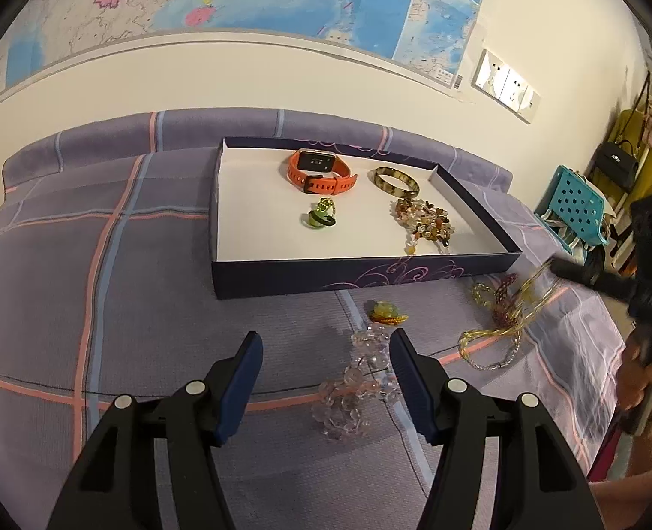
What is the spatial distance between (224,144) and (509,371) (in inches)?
13.45

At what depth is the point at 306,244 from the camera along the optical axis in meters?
0.200

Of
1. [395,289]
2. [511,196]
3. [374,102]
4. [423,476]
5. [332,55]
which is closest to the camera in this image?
[423,476]

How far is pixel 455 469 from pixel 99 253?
0.225m

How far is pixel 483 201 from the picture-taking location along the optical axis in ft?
1.225

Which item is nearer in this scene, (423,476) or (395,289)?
(423,476)

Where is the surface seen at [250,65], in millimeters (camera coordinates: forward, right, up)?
(260, -98, 260)

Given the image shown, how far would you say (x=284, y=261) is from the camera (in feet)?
0.463

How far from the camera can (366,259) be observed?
15.9 centimetres

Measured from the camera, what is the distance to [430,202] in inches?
12.23

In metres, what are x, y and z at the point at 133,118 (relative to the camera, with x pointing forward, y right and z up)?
(0.236, -0.252, 0.193)

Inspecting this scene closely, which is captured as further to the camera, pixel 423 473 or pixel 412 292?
pixel 412 292

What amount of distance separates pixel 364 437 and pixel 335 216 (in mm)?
179

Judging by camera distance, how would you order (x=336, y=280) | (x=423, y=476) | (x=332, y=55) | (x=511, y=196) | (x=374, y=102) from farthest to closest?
(x=511, y=196) > (x=374, y=102) > (x=332, y=55) > (x=336, y=280) > (x=423, y=476)

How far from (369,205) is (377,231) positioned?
0.140ft

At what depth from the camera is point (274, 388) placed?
0.121m

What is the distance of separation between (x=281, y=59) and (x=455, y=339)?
14.64 inches

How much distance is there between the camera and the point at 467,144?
0.455 m

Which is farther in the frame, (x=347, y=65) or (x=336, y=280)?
(x=347, y=65)

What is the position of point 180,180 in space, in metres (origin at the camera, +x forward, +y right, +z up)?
(0.221, -0.142, 0.083)

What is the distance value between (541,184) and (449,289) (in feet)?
2.634

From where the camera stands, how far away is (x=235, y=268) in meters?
0.134

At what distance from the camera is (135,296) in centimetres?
13.1
